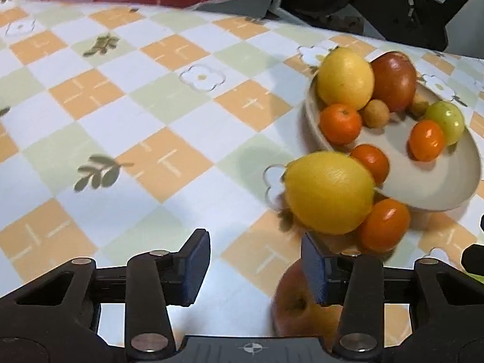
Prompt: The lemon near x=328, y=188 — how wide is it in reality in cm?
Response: 6.1 cm

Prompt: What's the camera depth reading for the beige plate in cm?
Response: 30.9 cm

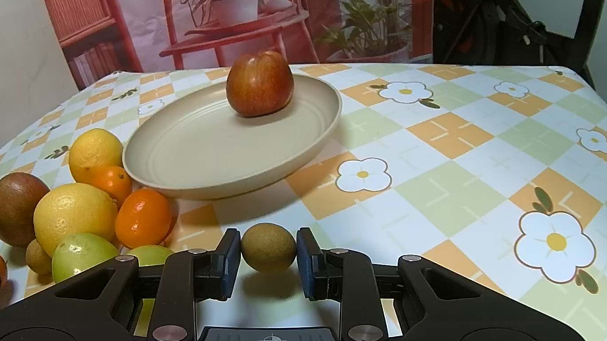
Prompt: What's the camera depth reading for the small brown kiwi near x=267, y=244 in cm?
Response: 13.1 cm

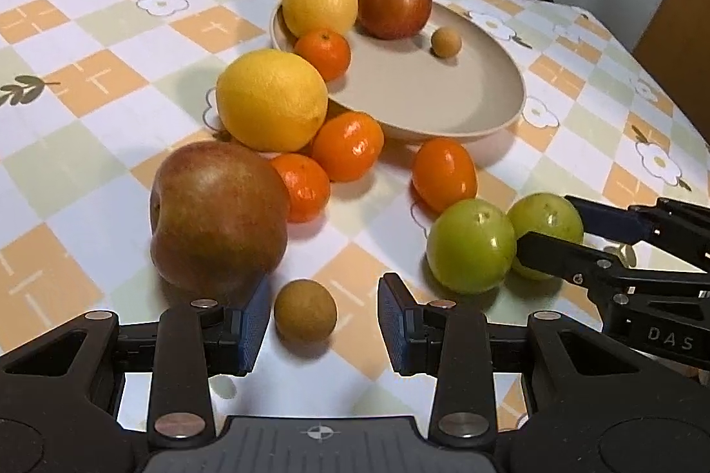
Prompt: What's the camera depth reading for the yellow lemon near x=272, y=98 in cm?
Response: 24.2 cm

